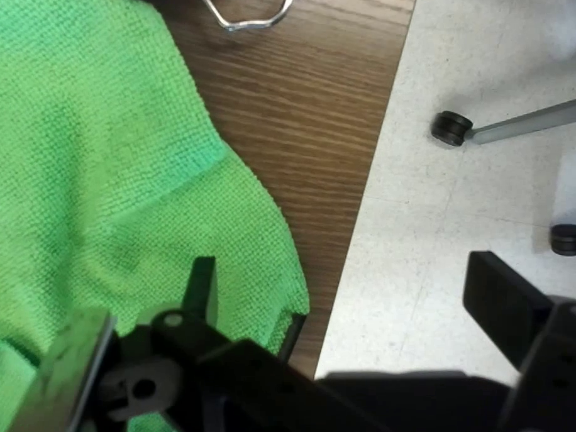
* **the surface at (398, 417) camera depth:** 0.087 m
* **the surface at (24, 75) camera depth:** 0.186 m
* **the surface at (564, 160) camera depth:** 1.018 m
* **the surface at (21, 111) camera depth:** 0.189 m
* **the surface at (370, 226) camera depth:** 0.987 m
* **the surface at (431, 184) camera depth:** 0.984 m
